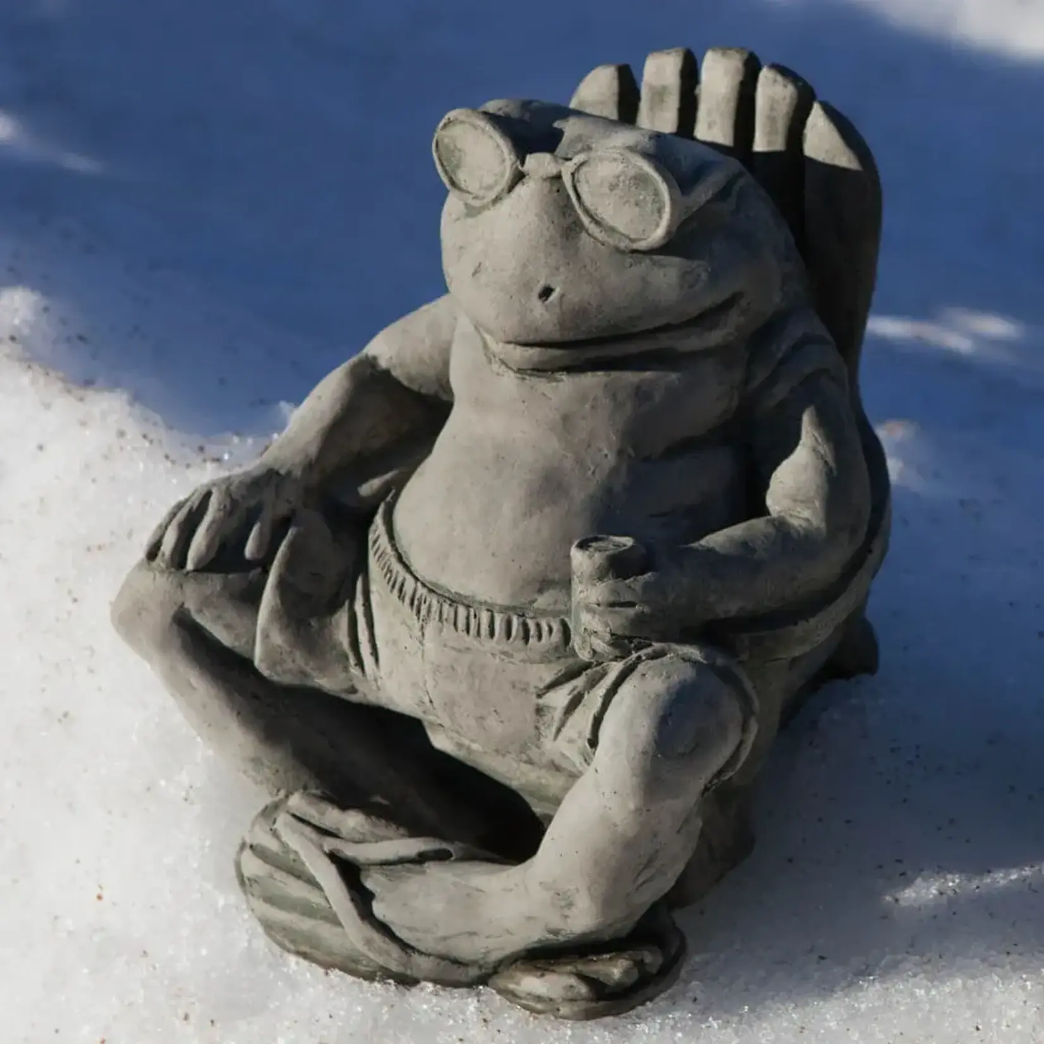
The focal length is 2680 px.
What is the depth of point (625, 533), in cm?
74.3
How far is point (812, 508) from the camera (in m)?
0.739
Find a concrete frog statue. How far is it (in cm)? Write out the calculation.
Location: (552, 546)
Edges: (355, 970), (764, 71)
Apparent size = √((764 − 355)² + (970 − 71)²) = 988 px
Physical size ≈ 28.0 cm
Depth = focal length × physical size / apparent size = 2680 × 28.0 / 988 = 76.0 cm
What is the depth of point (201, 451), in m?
1.022
